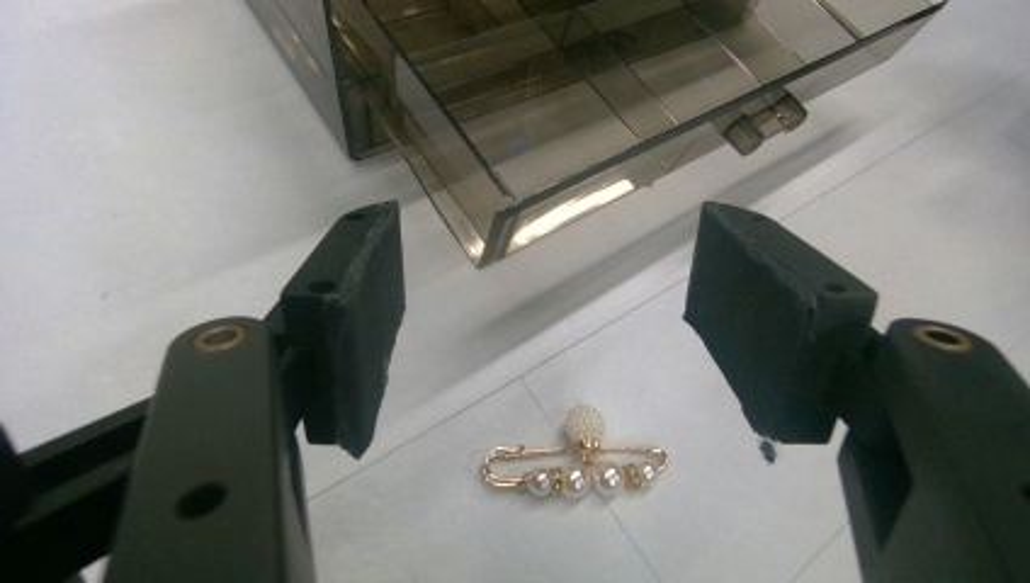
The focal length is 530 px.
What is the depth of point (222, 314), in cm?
16.3
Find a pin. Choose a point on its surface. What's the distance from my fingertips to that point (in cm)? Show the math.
Where the fingertips would meet: at (538, 268), depth: about 10.8 cm
Pin: at (596, 472), depth: about 15.2 cm
Forward = object depth - fingertip depth = 15.2 - 10.8 = 4.4 cm
Right of the fingertips: about 1.9 cm
Down from the fingertips: about 5.7 cm
Straight-line distance = sqrt(forward^2 + right^2 + down^2) = sqrt(4.4^2 + 1.9^2 + 5.7^2) = 7.4 cm
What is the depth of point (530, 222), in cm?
14.2
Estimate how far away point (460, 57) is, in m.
0.192
